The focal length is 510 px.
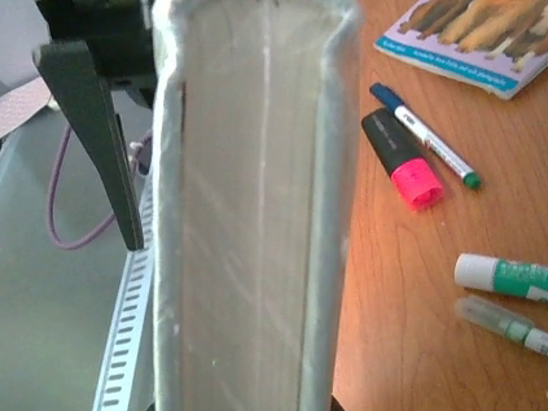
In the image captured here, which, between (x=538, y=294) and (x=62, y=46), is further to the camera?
(x=538, y=294)

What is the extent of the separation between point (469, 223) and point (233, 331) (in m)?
0.316

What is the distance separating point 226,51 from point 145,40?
16.5 cm

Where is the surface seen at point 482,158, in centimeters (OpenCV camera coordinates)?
(14.4, -3.2, 36.5)

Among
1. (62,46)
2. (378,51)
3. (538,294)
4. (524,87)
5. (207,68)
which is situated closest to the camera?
(207,68)

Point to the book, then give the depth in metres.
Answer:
[255, 257], 0.052 metres

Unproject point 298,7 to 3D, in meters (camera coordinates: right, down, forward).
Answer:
(0.002, -0.018, 0.049)

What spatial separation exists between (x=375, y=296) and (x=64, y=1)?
0.255m

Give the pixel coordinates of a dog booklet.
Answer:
(508, 5)

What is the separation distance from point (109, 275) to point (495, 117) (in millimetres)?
370

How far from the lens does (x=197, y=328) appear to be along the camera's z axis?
0.052 meters

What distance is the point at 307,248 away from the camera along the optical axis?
0.176 feet

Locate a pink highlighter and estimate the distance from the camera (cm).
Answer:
(400, 167), 37.4 cm

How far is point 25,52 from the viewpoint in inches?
33.92

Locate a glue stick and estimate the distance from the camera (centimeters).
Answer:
(540, 281), 28.0 centimeters

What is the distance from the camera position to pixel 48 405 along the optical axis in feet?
1.429

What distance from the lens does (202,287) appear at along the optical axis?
2.03 inches

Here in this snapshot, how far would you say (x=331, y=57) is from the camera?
5.0 centimetres

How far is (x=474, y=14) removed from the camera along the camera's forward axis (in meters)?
0.439

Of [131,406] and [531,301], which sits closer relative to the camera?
[531,301]

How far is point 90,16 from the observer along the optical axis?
183 mm
